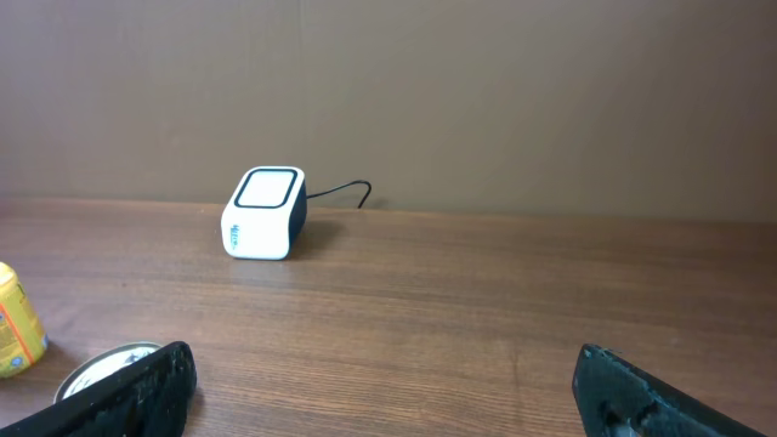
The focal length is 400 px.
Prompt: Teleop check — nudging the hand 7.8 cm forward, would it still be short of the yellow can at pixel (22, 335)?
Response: yes

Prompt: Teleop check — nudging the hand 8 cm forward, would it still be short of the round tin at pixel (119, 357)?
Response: yes

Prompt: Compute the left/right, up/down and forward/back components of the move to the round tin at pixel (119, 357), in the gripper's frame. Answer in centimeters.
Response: left by 21 cm, down by 16 cm, forward by 16 cm

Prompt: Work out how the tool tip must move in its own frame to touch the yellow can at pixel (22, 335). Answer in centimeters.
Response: left by 32 cm, down by 16 cm, forward by 19 cm

